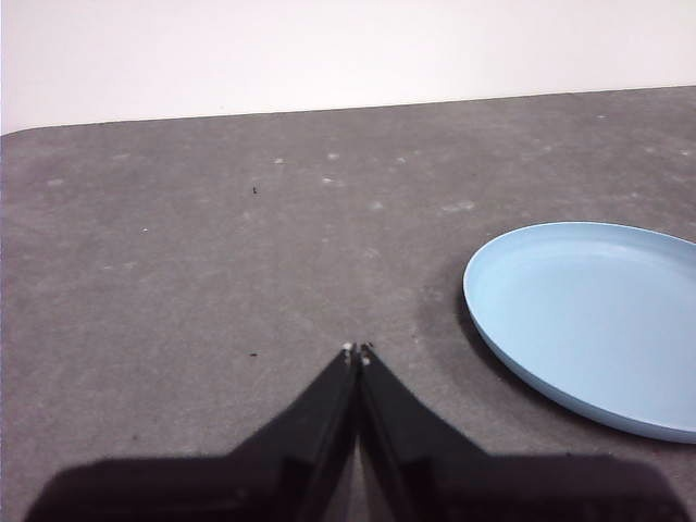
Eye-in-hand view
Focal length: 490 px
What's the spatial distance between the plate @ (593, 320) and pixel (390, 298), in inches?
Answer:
Roughly 5.2 inches.
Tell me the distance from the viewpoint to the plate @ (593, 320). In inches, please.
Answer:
Roughly 12.6 inches.
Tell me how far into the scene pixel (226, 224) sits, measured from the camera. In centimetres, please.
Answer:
Roughly 44.1 centimetres.
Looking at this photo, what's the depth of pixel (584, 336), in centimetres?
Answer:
Roughly 30.8 centimetres.
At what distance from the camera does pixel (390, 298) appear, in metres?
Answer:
Roughly 0.347 metres.
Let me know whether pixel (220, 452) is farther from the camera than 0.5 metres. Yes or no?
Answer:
No.
